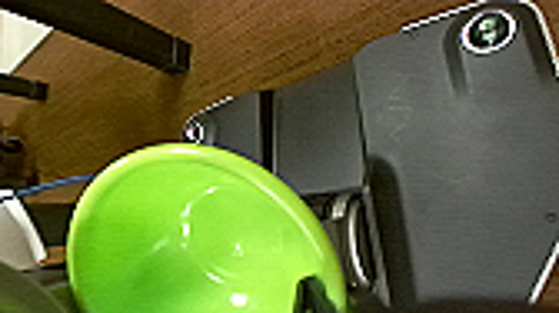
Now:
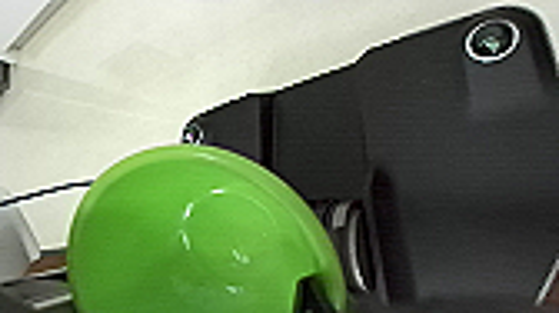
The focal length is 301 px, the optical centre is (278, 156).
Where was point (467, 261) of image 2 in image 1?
[467, 251]
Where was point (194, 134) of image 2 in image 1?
[194, 133]
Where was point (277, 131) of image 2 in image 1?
[277, 128]
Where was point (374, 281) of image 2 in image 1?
[374, 271]
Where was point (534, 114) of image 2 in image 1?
[531, 104]
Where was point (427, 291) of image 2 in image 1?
[428, 282]
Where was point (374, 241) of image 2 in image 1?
[374, 233]
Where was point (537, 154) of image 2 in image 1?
[535, 144]
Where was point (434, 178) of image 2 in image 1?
[433, 169]
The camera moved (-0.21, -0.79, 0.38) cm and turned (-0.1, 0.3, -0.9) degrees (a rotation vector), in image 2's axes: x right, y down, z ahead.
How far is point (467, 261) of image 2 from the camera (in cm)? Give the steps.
Match in image 1: (467, 251)
Lens distortion: small
Corrected for the turn = (467, 251) rotated by (0.1, -0.3, 0.9) degrees = (463, 253)
Disparity in y = 253 − 261 = -8 px, too small to triangulate
Depth ≈ 35.3 cm
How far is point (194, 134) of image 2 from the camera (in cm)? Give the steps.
Match in image 1: (194, 133)
Lens distortion: small
Corrected for the turn = (194, 133) rotated by (0.1, -0.3, 0.9) degrees = (193, 131)
Disparity in y = 131 − 134 = -3 px, too small to triangulate
Depth ≈ 64.6 cm
